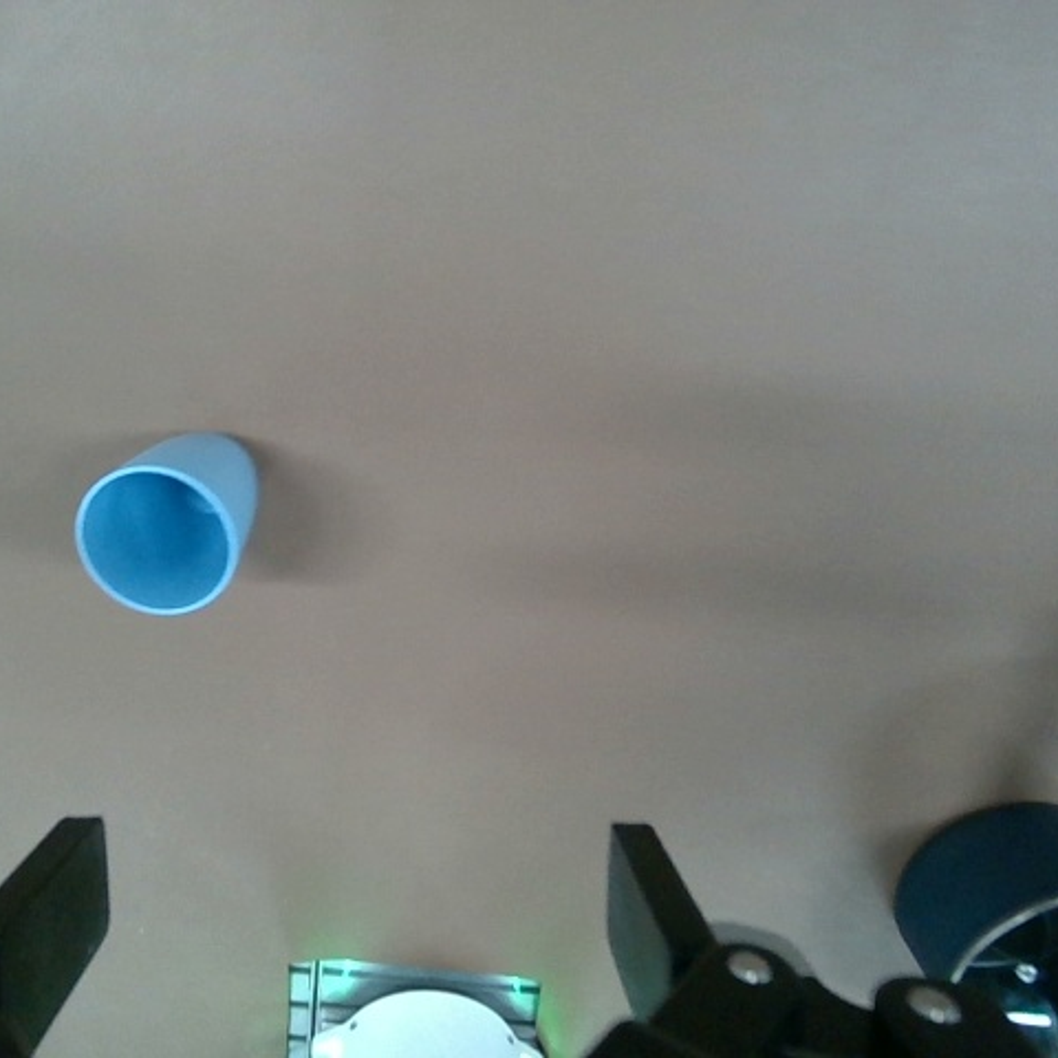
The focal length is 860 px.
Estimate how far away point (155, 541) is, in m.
0.466
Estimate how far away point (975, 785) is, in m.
0.576
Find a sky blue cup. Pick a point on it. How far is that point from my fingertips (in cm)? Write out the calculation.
Where the fingertips would meet: at (366, 843), depth ≈ 16.4 cm
Sky blue cup: at (164, 523), depth ≈ 48.0 cm
Ahead = object depth − fingertip depth = 48.0 − 16.4 = 31.6 cm
Right of the fingertips ≈ -13.4 cm
Down from the fingertips ≈ -6.5 cm
Distance = √(ahead² + right² + down²) = √(31.6² + (-13.4)² + (-6.5)²) = 34.9 cm
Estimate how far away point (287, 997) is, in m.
0.674
